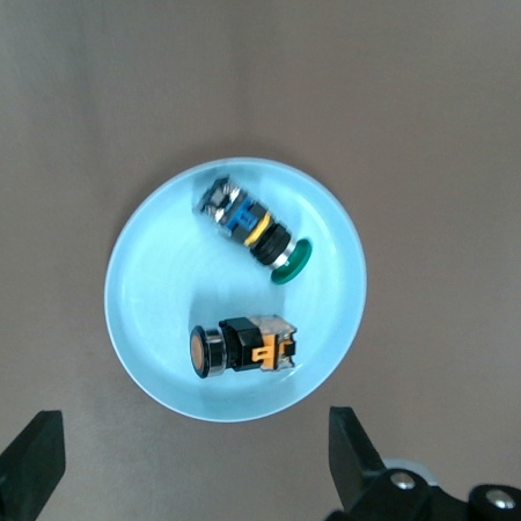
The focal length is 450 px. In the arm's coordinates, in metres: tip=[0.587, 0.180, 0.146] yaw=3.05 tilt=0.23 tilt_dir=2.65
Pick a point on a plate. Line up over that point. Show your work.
Plate: pixel (156, 300)
Going straight down, the gripper lands at: (165, 300)
Gap right in the image ≈ -0.006 m
Gap up in the image ≈ 0.000 m
Image right, in the arm's axes = (cos(yaw), sin(yaw)) = (cos(3.05), sin(3.05)) = (-0.996, 0.091)
Image up, in the arm's axes = (-sin(yaw), cos(yaw)) = (-0.091, -0.996)
Move = gap right * image right + gap up * image up = -0.006 * (-0.996, 0.091) + 0.000 * (-0.091, -0.996) = (0.006, -0.001) m
New position = tip + move = (0.587, 0.180) + (0.006, -0.001) = (0.593, 0.179) m
Distance to move = sqrt(0.006^2 + (-0.001)^2) = 0.006 m
Lined up already (within 0.02 m)? 0.006 < 0.02, so yes
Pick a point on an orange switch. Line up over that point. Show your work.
Orange switch: pixel (244, 350)
Going straight down, the gripper lands at: (165, 300)
Gap right in the image ≈ 0.047 m
Gap up in the image ≈ -0.026 m
Image right, in the arm's axes = (cos(yaw), sin(yaw)) = (cos(3.05), sin(3.05)) = (-0.996, 0.091)
Image up, in the arm's axes = (-sin(yaw), cos(yaw)) = (-0.091, -0.996)
Move = gap right * image right + gap up * image up = 0.047 * (-0.996, 0.091) + (-0.026) * (-0.091, -0.996) = (-0.044, 0.030) m
New position = tip + move = (0.587, 0.180) + (-0.044, 0.030) = (0.543, 0.210) m
Distance to move = sqrt((-0.044)^2 + 0.030^2) = 0.053 m
Lined up already (within 0.02 m)? 0.053 >= 0.02, so no
